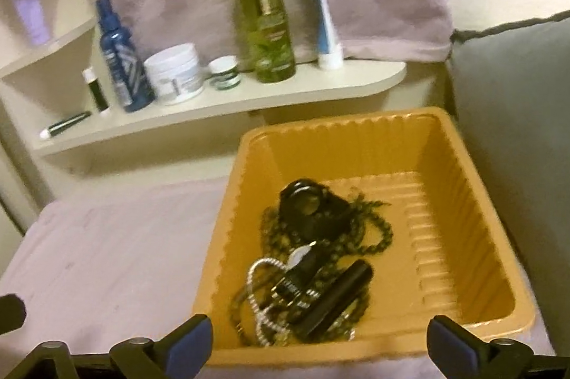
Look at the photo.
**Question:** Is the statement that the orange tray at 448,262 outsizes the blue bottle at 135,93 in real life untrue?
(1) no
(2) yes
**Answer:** 1

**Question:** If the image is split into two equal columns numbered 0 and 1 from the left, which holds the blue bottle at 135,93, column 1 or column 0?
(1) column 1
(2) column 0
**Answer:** 2

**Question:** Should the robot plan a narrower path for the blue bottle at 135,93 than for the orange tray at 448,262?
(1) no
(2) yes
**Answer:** 2

